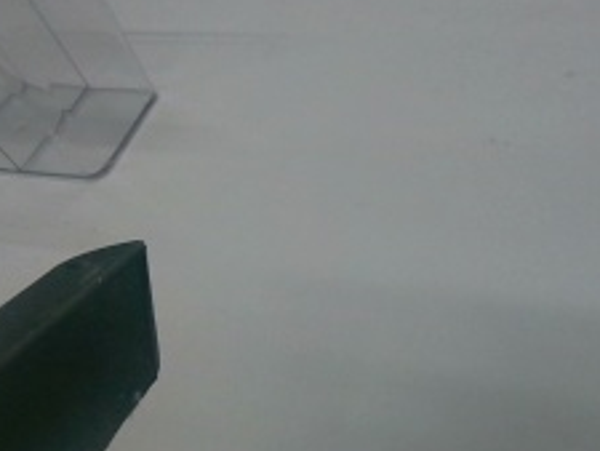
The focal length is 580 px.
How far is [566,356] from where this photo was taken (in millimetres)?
165

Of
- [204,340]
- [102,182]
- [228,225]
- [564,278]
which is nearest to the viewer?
[564,278]

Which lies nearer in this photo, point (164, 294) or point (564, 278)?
point (564, 278)

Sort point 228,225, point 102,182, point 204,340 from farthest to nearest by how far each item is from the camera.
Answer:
1. point 102,182
2. point 228,225
3. point 204,340

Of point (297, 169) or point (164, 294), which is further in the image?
point (297, 169)

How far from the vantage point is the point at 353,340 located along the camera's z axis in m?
0.187

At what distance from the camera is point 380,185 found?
22.4 centimetres

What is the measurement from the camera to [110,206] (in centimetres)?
25.4

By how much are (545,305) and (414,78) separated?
12.5 cm

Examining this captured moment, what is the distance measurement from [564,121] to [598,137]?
1.6 centimetres

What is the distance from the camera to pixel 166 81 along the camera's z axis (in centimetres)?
30.2

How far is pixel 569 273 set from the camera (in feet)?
0.595

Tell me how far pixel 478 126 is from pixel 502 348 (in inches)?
3.87

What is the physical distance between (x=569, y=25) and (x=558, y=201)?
0.349ft

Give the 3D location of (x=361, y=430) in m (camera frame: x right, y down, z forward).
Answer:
(0.018, 0.060, 0.169)

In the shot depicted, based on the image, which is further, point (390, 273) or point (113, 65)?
point (113, 65)

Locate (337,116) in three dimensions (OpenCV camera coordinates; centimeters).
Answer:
(1.7, -4.8, 25.4)

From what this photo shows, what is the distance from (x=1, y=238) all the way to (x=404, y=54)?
0.192 metres

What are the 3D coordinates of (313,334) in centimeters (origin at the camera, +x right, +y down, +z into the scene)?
(0.5, 3.6, 19.3)

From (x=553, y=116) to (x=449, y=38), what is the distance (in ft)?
0.231

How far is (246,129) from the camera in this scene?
0.264 metres

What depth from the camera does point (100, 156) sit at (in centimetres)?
27.4

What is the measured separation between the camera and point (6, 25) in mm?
220
